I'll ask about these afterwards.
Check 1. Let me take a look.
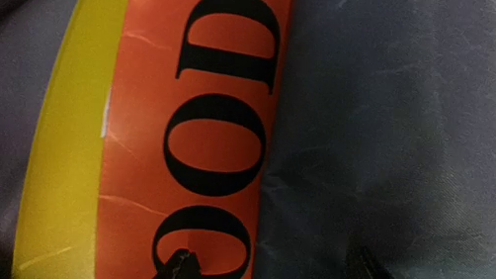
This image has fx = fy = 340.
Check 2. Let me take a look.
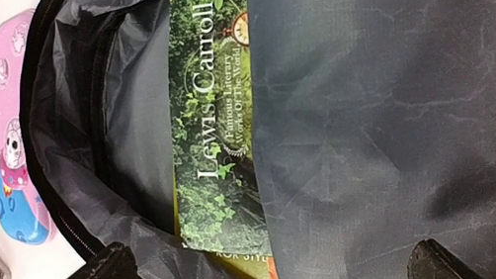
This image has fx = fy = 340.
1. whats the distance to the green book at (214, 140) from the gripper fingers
0.073 m
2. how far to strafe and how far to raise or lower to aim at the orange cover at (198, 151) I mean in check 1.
0.025 m to the left / 0.029 m up
